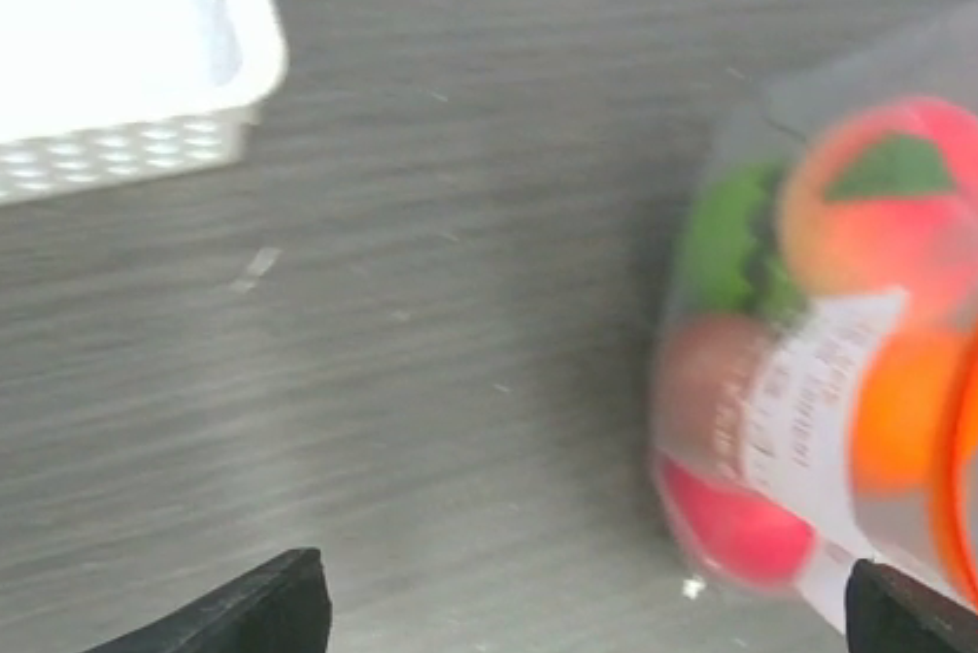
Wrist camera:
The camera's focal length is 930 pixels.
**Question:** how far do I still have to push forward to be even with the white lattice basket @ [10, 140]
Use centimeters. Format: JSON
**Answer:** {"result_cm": 17.4}

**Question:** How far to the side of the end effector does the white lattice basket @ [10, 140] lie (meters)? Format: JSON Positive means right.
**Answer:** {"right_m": -0.180}

